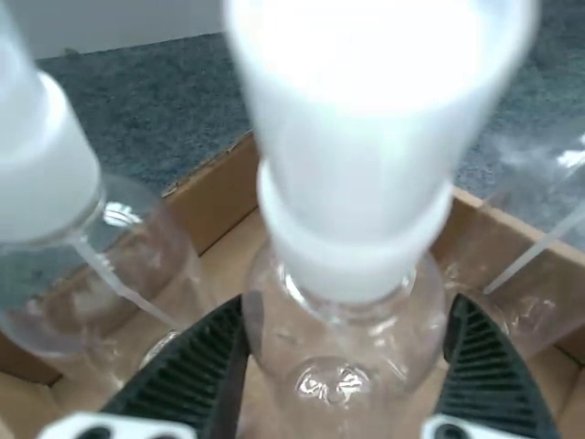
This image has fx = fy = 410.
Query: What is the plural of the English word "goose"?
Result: Geese
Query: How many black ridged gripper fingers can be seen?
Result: Two
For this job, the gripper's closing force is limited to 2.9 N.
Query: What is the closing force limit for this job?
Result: The closing force is limited to 2.9 N.
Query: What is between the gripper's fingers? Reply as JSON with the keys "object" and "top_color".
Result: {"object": "clear bottle", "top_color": "white"}
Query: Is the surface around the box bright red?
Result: No, it's grey-blue.
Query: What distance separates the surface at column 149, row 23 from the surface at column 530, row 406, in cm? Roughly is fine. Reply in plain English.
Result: Straight-line distance, the surface at column 149, row 23 to the surface at column 530, row 406: 32 centimeters.
